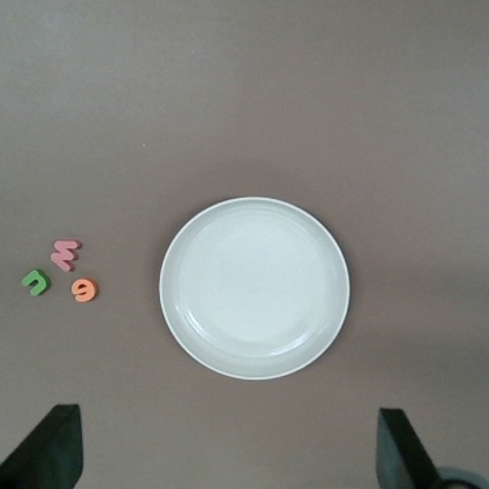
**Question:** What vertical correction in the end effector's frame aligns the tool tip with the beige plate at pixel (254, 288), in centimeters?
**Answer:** Move the gripper 4.1 centimeters down.

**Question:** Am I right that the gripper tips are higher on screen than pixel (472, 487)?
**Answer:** Yes.

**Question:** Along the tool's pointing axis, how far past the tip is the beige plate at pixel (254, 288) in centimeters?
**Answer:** 38.0 centimeters ahead.

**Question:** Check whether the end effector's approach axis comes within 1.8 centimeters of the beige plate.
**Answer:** no

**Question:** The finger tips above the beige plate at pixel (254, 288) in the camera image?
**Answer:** No.

